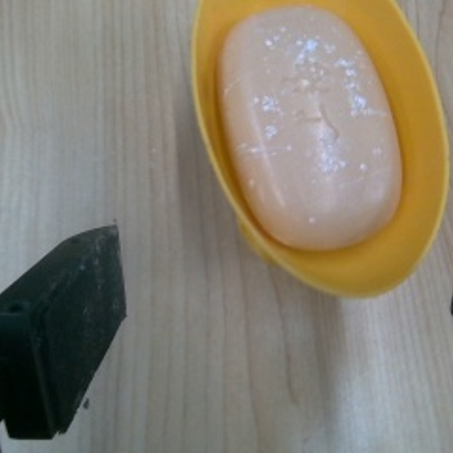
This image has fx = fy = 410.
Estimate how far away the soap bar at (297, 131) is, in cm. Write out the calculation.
Real size ≈ 5.4 cm
Edge pixels: (231, 153), (385, 102)
Size in the image = sqrt((385 - 231)^2 + (153 - 102)^2) = 162 px
Depth = focal length * real size / size in the image = 410 * 5.4 / 162 = 13.7 cm
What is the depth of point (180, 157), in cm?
18.2
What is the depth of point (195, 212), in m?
0.177
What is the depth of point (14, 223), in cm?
17.4
